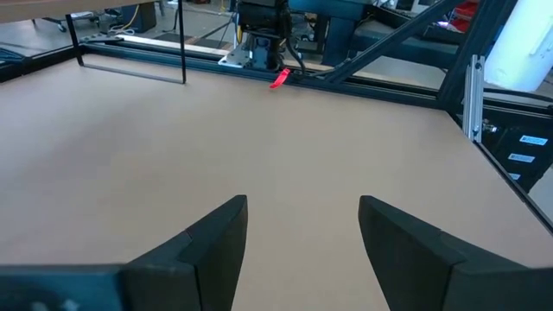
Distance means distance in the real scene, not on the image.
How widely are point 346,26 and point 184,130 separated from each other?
68.1cm

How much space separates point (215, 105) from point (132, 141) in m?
0.161

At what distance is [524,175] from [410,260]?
704 mm

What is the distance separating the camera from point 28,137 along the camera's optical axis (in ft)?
1.078

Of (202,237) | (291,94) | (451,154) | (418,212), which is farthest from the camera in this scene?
(291,94)

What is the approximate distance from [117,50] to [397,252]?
692 mm

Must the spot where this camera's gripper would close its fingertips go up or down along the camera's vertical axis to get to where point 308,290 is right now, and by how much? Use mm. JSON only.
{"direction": "down", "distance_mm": 88}

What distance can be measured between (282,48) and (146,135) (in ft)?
1.026

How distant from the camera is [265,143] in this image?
0.401 meters

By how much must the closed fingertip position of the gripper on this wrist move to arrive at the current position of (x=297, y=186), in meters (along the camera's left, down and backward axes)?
(-0.012, 0.014, -0.223)

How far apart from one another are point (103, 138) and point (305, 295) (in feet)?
1.004

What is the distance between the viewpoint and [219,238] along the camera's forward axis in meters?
0.071

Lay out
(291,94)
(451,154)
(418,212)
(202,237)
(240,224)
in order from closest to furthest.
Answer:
(202,237) → (240,224) → (418,212) → (451,154) → (291,94)

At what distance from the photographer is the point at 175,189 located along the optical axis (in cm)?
29.6

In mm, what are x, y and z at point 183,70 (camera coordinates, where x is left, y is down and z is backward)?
(179, -165, -524)

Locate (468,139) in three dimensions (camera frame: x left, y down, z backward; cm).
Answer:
(-34.5, -3.4, -50.3)

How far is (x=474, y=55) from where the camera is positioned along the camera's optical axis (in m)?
0.515

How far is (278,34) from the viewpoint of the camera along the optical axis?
507 mm

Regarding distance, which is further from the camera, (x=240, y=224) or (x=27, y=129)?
(x=27, y=129)

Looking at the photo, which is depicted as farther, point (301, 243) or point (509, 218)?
point (509, 218)

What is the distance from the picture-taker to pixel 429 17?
49.8 cm

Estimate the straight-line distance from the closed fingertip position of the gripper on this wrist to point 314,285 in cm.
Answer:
14.8

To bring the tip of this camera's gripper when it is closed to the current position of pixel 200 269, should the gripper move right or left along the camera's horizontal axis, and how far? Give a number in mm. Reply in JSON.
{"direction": "left", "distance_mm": 27}

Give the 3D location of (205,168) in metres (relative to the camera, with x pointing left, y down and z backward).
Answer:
(0.088, 0.013, -0.333)

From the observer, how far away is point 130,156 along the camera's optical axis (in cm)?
33.0

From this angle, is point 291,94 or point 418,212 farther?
point 291,94

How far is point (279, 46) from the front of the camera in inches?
20.95
